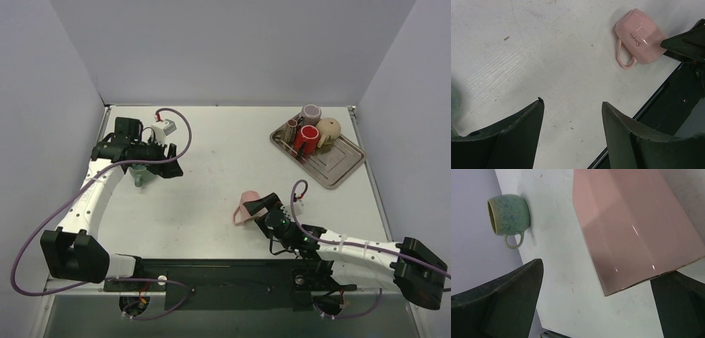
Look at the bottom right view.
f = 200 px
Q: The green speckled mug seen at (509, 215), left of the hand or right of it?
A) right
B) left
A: B)
